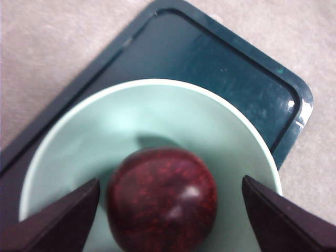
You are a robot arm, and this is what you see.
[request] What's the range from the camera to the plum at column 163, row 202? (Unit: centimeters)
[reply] 10.4 cm
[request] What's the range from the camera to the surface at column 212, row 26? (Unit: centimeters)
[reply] 20.8 cm
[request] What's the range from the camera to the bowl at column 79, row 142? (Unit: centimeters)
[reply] 13.3 cm
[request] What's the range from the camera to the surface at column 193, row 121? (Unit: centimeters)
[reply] 15.4 cm
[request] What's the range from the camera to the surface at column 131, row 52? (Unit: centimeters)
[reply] 19.8 cm
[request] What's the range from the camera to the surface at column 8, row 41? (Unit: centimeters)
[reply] 19.4 cm
